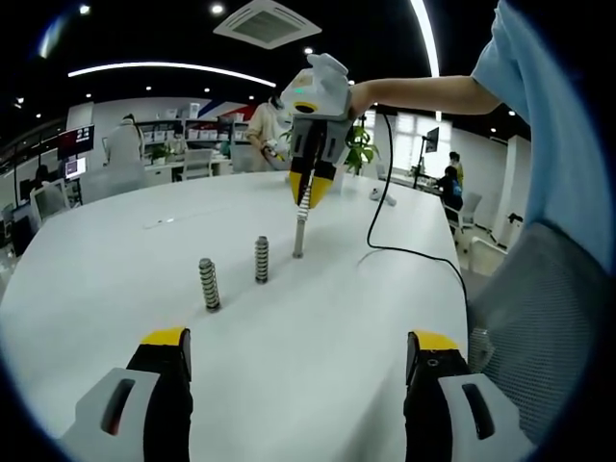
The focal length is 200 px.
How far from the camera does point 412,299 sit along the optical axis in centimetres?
23.2

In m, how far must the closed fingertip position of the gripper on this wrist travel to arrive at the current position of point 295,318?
0.08

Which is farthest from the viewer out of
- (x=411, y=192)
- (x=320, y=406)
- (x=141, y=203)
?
(x=411, y=192)

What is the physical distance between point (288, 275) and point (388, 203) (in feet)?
2.20

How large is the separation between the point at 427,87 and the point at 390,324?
1.134ft

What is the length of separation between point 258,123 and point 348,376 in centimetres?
162.8

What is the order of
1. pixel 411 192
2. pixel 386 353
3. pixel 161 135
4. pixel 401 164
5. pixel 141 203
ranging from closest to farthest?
pixel 386 353 < pixel 141 203 < pixel 411 192 < pixel 161 135 < pixel 401 164

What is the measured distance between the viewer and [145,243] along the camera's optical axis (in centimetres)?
29.1

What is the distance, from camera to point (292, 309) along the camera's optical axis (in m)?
0.21

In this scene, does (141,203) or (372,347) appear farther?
(141,203)

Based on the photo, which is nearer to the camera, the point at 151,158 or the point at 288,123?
the point at 288,123

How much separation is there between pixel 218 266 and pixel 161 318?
11.7cm

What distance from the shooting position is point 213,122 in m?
4.70

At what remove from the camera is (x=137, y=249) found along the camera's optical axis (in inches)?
10.58

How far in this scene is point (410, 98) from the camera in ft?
0.74

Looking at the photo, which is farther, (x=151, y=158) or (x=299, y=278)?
(x=151, y=158)

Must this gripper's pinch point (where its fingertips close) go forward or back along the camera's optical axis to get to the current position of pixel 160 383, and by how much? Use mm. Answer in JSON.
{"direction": "back", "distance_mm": 69}

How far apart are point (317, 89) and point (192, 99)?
618.3cm

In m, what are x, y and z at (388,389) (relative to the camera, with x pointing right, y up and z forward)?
(0.069, -0.121, 0.121)

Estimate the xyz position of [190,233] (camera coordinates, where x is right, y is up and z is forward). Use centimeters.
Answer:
(-21.9, 1.4, 35.4)

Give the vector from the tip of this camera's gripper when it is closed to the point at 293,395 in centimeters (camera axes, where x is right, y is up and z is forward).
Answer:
(-1.1, -5.5, 0.3)

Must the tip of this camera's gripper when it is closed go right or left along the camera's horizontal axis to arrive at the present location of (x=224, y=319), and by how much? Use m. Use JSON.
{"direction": "left", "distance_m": 0.081}

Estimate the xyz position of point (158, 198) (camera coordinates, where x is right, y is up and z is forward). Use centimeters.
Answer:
(-51.2, 14.8, 57.9)

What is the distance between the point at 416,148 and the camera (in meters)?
4.43

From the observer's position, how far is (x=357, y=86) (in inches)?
8.95

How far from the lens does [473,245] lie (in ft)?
2.84

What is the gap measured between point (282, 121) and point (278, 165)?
0.36m
